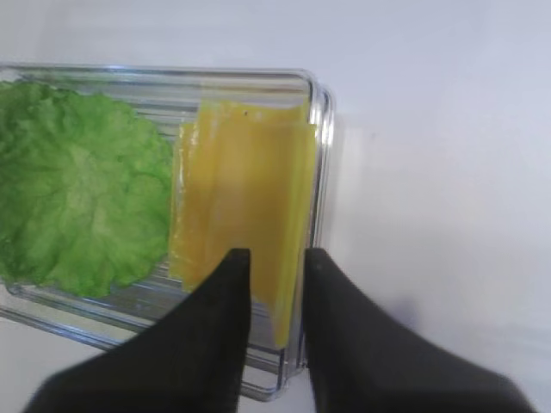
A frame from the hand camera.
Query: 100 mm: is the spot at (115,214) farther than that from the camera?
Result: Yes
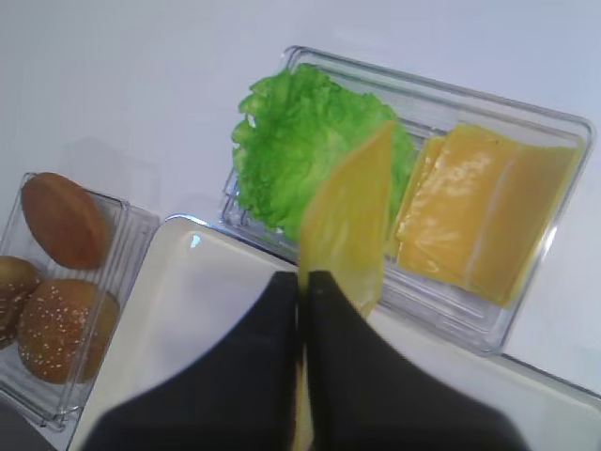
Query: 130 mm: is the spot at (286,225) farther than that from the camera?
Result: Yes
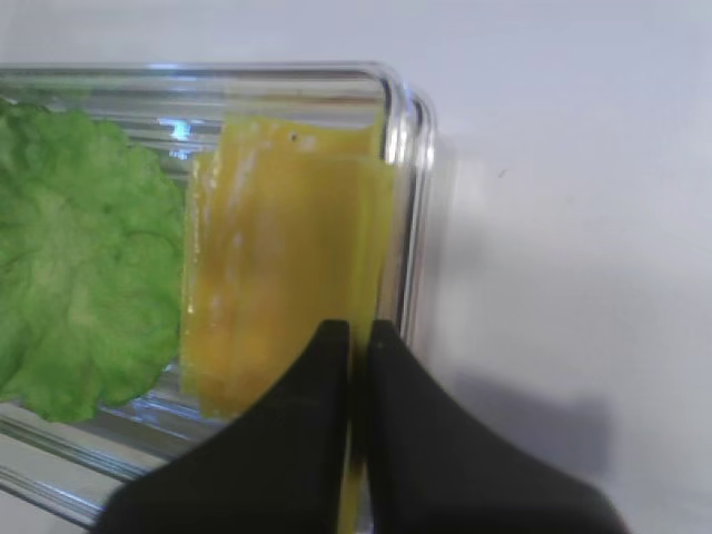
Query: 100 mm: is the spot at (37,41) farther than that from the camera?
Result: Yes
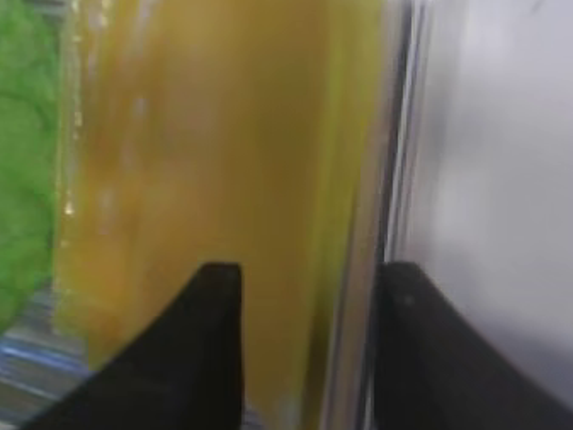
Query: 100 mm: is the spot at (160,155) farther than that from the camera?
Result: Yes
